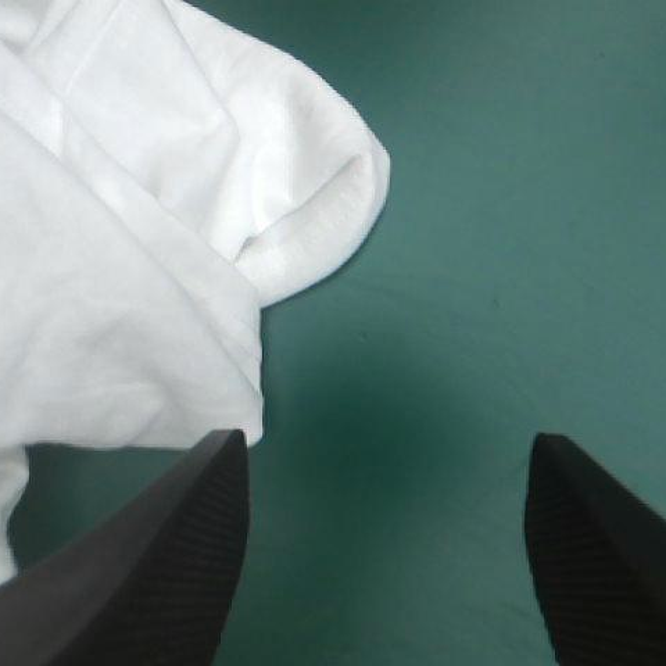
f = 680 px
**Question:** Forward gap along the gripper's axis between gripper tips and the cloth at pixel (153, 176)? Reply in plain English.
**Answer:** Approximately 12.8 cm.

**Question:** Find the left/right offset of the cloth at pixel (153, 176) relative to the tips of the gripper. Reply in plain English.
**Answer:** Roughly 7.9 cm left for the cloth at pixel (153, 176).

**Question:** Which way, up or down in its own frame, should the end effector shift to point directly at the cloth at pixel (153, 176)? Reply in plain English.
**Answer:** To aim directly at the cloth at pixel (153, 176), the end effector must shift, in its own frame, up.

